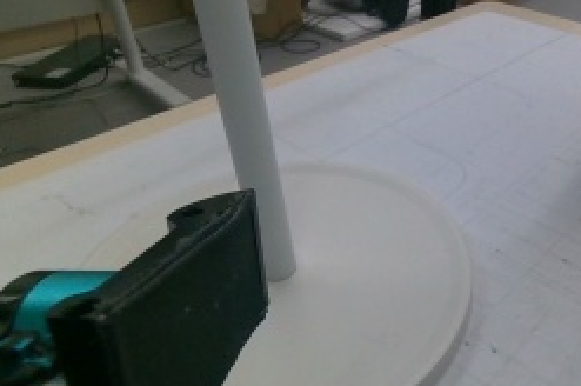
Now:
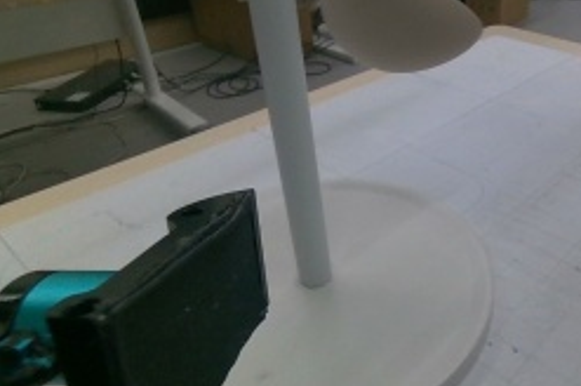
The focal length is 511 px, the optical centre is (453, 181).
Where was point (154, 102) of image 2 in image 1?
[136, 79]
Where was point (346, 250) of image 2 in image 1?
[314, 240]
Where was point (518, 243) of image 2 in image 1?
[502, 233]
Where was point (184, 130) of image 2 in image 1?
[168, 109]
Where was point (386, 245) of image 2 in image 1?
[358, 235]
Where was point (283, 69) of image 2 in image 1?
[228, 38]
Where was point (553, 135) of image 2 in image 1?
[543, 116]
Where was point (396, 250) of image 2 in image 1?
[368, 240]
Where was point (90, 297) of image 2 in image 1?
on the gripper
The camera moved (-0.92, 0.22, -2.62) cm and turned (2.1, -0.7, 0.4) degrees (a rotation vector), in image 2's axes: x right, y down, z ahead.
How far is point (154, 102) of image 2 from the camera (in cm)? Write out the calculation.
Same point in image 1: (136, 79)
Lens distortion: small
With the camera's turn undone = (136, 79) rotated by (-2.1, 0.7, -0.4) degrees = (146, 101)
Parallax in x = 146 - 154 = -8 px, too small to triangulate
Depth ≈ 179.3 cm
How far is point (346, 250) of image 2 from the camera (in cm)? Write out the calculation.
Same point in image 1: (314, 240)
Lens distortion: small
With the camera's turn undone = (314, 240) rotated by (-2.1, 0.7, -0.4) degrees = (320, 260)
Parallax in x = 320 - 346 = -26 px
Pixels from centre = 320 - 453 = -133 px
Depth = (focal length * move right - pixels from centre * move ahead) / parallax = (511 * (-0.92) - (-133) * (-2.62)) / (-26) = (-470.12 - 348.46) / (-26) = -818.58 / (-26) = 31.5 cm
